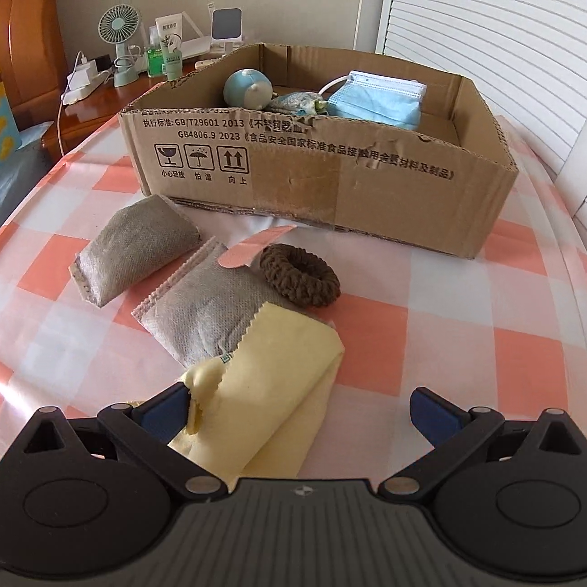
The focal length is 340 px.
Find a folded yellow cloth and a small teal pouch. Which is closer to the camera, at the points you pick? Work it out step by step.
Folded yellow cloth: at (269, 406), depth ≈ 12.4 cm
Small teal pouch: at (296, 103), depth ≈ 26.8 cm
Comparison: 12.4 < 26.8
Closer to the camera: folded yellow cloth
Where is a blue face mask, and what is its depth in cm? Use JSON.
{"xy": [378, 102], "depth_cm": 25.5}
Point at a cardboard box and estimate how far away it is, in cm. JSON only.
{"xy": [405, 190], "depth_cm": 17.8}
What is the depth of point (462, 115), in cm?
28.5
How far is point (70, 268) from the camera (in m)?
0.179
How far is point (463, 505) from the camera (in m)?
0.048
